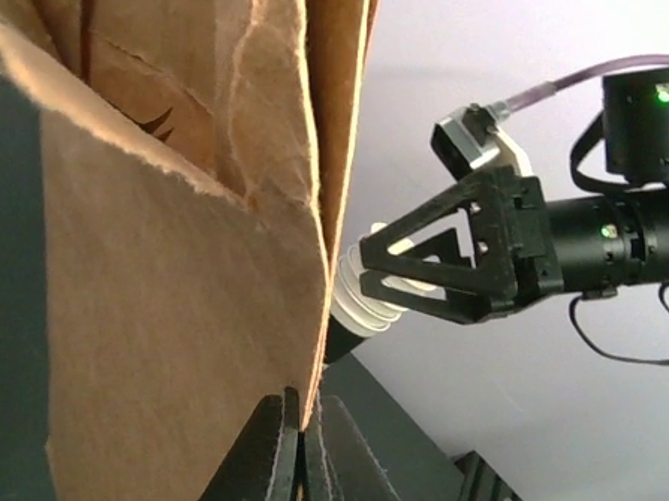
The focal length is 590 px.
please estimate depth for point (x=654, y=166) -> 32.8 cm
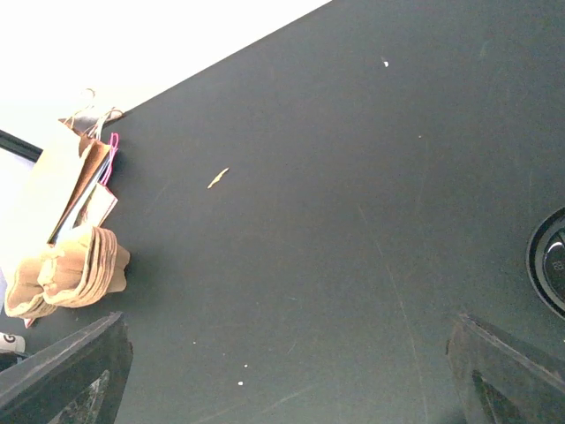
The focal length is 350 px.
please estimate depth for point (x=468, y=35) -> 35.3 cm
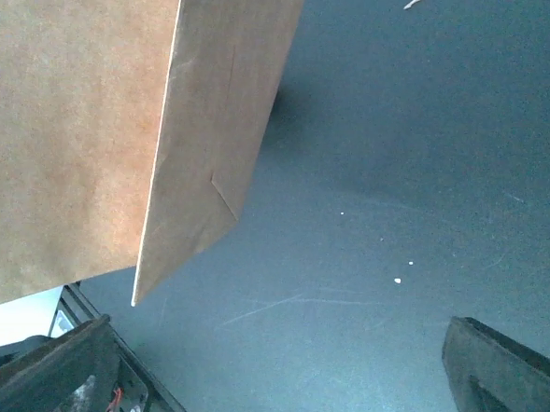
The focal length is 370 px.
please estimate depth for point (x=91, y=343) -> 7.9 cm
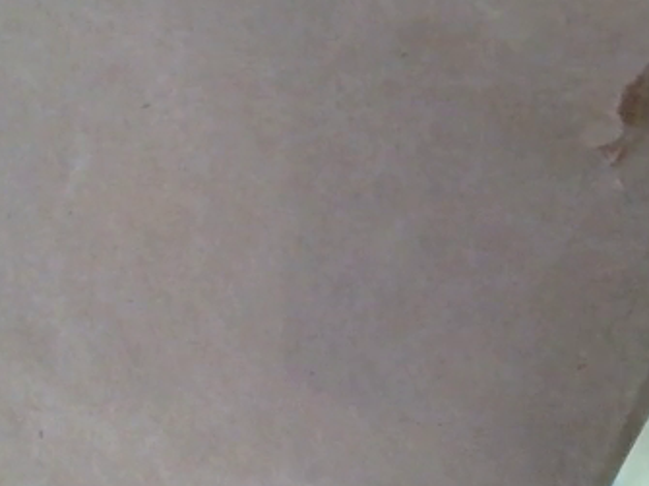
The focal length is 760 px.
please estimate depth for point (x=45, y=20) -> 17.3 cm
